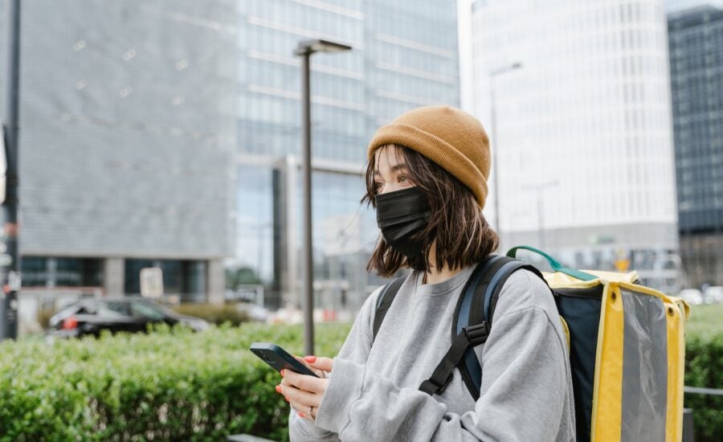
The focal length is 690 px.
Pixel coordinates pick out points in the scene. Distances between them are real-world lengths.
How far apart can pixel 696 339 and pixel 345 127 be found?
47.3 metres

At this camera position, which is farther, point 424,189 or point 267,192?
point 267,192

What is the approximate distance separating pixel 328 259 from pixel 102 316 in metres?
24.5

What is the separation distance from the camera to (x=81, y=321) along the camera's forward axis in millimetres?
18328

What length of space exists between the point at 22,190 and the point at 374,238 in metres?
37.3

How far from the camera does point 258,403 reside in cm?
478

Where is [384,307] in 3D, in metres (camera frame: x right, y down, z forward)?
(0.06, 0.22, 1.77)

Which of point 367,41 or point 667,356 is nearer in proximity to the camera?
point 667,356

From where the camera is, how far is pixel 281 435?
4789mm

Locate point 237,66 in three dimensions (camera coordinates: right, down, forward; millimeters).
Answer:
(-8746, -10897, 48750)

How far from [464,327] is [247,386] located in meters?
3.61

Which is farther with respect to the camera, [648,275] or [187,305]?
[648,275]

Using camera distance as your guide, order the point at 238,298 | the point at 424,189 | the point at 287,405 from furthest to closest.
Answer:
1. the point at 238,298
2. the point at 287,405
3. the point at 424,189

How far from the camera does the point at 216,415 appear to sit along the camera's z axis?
15.2 feet

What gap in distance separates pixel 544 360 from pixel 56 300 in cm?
3449

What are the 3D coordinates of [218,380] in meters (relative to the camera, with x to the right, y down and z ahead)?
(-0.96, 1.07, 4.66)

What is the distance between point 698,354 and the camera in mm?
6688

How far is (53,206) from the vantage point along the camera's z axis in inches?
1449

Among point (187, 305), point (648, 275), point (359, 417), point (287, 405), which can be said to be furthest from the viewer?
point (648, 275)

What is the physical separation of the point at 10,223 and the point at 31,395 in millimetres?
7412

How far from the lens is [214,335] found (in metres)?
7.92

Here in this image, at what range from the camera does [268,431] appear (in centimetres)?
480

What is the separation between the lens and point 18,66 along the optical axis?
10477 millimetres
